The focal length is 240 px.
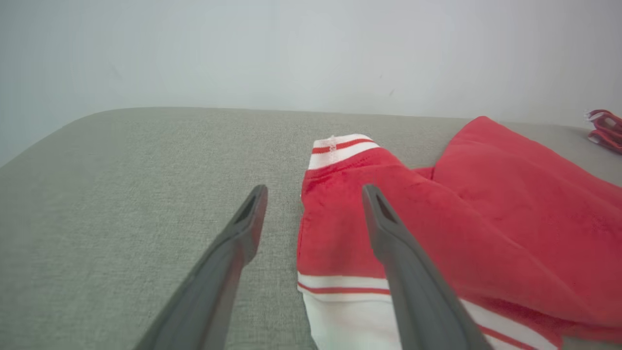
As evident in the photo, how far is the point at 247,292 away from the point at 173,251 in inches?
2.61

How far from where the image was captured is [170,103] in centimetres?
50.5

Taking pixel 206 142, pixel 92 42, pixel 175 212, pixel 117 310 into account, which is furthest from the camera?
pixel 92 42

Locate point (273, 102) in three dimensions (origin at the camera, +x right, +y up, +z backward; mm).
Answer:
(-86, 186, -527)

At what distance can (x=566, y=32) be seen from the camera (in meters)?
0.489

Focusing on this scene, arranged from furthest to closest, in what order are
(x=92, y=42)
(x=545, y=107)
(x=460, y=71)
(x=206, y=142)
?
(x=545, y=107) → (x=460, y=71) → (x=92, y=42) → (x=206, y=142)

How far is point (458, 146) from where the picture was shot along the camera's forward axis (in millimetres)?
266

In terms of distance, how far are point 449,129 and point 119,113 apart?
20.63 inches

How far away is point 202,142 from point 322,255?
209 mm

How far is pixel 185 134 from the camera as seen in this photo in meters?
0.301

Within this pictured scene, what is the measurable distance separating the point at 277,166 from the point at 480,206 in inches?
7.49

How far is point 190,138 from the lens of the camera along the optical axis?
0.293m

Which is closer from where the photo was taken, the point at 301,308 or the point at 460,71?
the point at 301,308

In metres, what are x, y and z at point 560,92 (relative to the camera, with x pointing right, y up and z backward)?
(0.643, 0.240, -0.574)

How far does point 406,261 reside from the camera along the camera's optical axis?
7.1 cm

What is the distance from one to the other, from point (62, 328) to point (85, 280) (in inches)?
1.21

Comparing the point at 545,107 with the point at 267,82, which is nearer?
the point at 267,82

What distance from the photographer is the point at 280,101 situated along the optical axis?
0.529 metres

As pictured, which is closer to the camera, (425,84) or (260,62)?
(260,62)

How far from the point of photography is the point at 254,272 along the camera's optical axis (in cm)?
16.4

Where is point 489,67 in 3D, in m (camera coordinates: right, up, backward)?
(0.407, 0.271, -0.524)

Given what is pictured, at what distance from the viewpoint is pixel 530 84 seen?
55.7cm

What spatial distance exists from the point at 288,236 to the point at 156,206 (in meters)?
0.120
